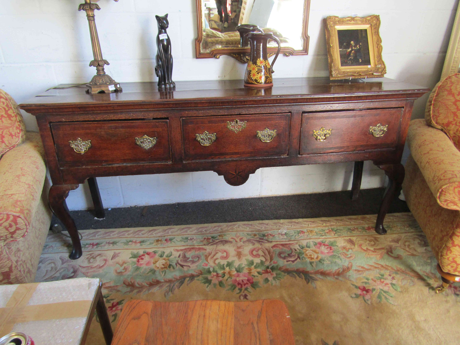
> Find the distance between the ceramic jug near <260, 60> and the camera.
About 180 cm
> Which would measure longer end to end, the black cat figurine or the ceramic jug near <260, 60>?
The black cat figurine
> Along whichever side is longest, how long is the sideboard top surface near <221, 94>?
About 177 cm
